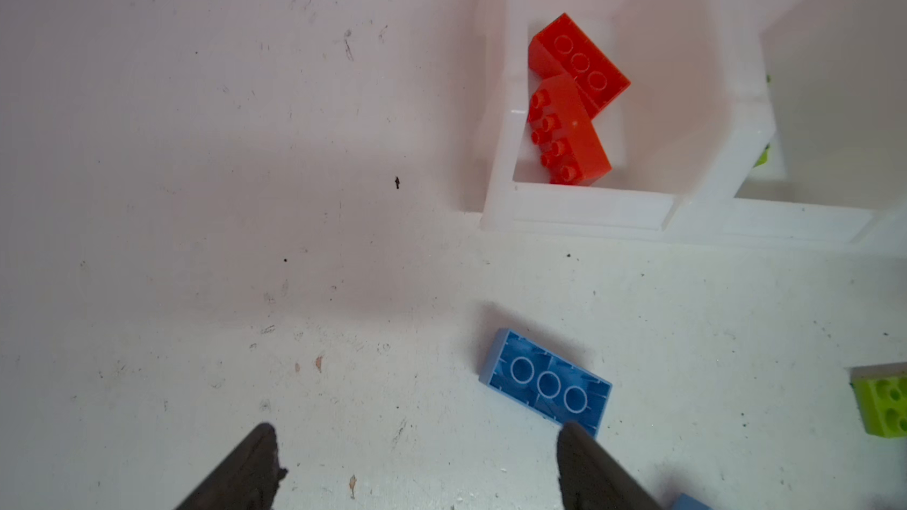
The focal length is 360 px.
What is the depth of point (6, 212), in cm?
21.4
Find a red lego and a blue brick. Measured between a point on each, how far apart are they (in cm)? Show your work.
Red lego: pixel (562, 50), depth ≈ 24.6 cm
Blue brick: pixel (526, 373), depth ≈ 19.9 cm
Offset in the image plane ≈ 19.3 cm
Depth offset = 24.6 - 19.9 = 4.7 cm
Distance = √(offset in the image plane² + depth offset²) = √(19.3² + 4.7²) = 19.9 cm
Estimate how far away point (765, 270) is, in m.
0.245
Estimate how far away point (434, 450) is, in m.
0.205
